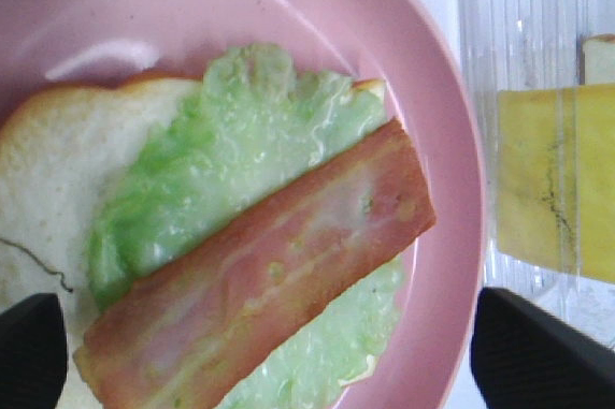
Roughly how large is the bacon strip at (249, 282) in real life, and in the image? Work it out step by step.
True size ≈ 12.6 cm
Endpoints: (103, 404), (412, 147)
Apparent size = sqrt((412 - 103)^2 + (404 - 147)^2) = 402 px
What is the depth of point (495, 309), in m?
0.106
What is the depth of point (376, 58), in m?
0.194
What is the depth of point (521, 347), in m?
0.096
